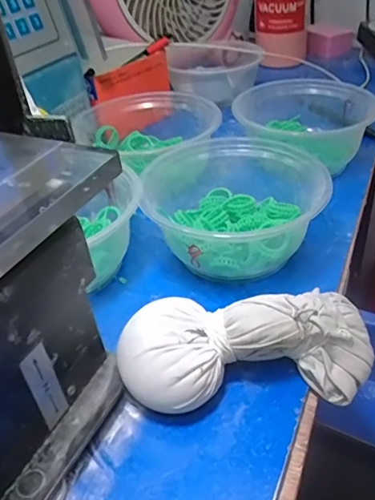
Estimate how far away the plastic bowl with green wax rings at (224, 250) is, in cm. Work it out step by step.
Endpoints: (139, 203), (328, 203)
Real size ≈ 14.3 cm
Size in the image = 328 - 139 = 189 px
Focal length ≈ 460 px
Distance from the camera = focal length × real size / size in the image = 460 × 14.3 / 189 = 34.8 cm
